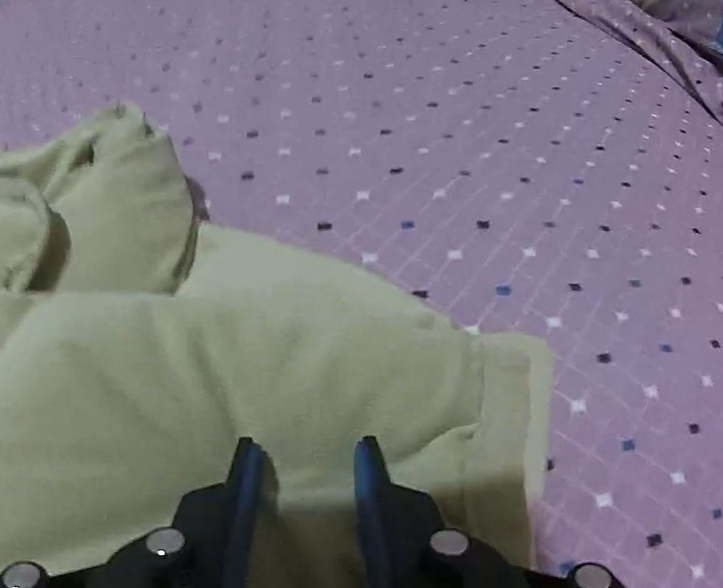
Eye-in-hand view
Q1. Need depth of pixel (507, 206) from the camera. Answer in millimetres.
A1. The camera is 312 mm from pixel (507, 206).

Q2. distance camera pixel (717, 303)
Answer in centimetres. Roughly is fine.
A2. About 28 cm from the camera.

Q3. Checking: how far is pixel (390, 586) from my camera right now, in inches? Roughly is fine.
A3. Pixel (390, 586) sits about 3 in away.

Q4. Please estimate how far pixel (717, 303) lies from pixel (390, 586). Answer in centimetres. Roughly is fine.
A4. Roughly 33 cm in a straight line.

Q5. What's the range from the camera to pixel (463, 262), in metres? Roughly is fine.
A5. About 0.28 m from the camera.

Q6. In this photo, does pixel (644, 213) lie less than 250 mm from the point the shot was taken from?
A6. No.

